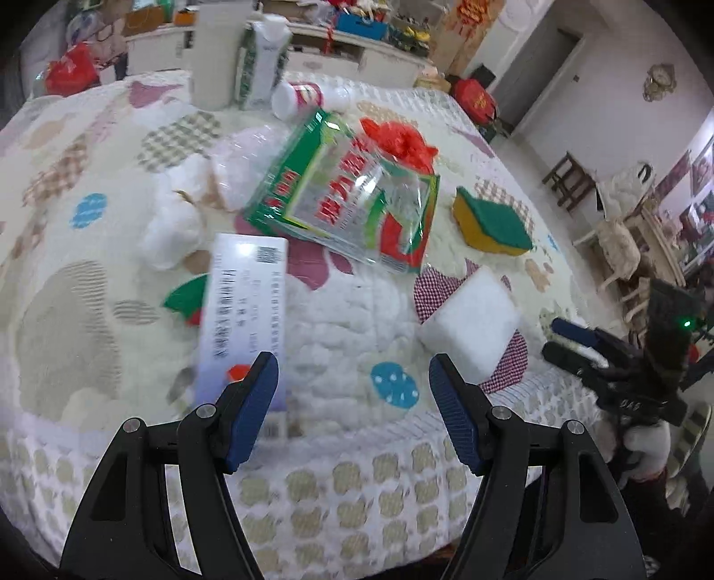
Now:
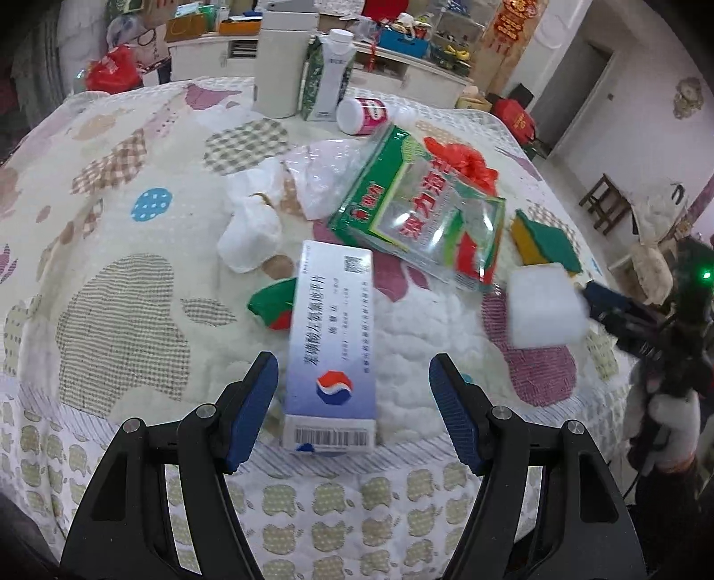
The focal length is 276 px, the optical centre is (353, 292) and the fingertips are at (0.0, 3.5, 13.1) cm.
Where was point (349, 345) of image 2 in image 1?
[258, 336]
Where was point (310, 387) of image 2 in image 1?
[219, 381]
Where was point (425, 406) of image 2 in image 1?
[346, 396]
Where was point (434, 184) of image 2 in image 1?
[353, 164]
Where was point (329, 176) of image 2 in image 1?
[248, 166]
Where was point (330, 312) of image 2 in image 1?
[239, 305]
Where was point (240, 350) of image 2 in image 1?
[162, 347]
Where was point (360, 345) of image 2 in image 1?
[269, 336]
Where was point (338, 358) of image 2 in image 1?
[246, 351]
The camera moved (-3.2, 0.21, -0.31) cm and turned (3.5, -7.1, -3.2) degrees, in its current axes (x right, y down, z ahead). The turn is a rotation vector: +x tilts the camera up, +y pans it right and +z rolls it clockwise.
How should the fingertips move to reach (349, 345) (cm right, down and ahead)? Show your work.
In image 1: (258, 336)
Lens distortion: too large to triangulate
Depth by eye ≈ 14.1 cm
Right of the camera = (x − centre x) × depth / focal length = (349 − 353) × 14.1 / 276 = -0.2 cm
Down from the camera = (y − centre y) × depth / focal length = (345 − 292) × 14.1 / 276 = 2.7 cm
Offset = (right, down, depth) − fingertips = (-0.2, 2.7, 14.1) − (0.0, 3.5, 13.1) = (-0.2, -0.8, 1.0) cm
Would closing now pinch that exact spot? maybe
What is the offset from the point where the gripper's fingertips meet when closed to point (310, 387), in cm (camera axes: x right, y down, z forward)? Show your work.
In image 1: (219, 381)
Lens distortion: too large to triangulate
Depth by eye ≈ 12.4 cm
Right of the camera ≈ -2.0 cm
Down from the camera ≈ 4.5 cm
Offset = (right, down, depth) − fingertips = (-2.0, 4.5, 12.4) − (0.0, 3.5, 13.1) = (-2.0, 1.0, -0.7) cm
Would closing now pinch that exact spot? yes
